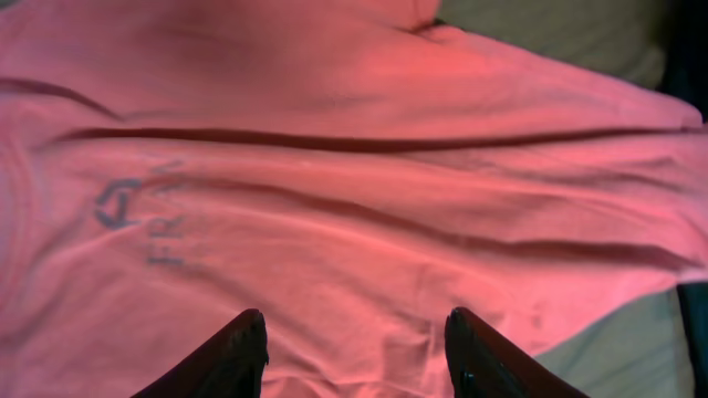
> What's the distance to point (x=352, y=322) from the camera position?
Roughly 283 mm
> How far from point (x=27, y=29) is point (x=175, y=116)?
Roughly 103 mm
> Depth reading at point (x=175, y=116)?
Roughly 253 mm
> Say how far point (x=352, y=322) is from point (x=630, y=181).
Roughly 290 mm
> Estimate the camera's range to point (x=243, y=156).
Roughly 263 mm
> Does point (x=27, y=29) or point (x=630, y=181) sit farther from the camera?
Point (x=630, y=181)
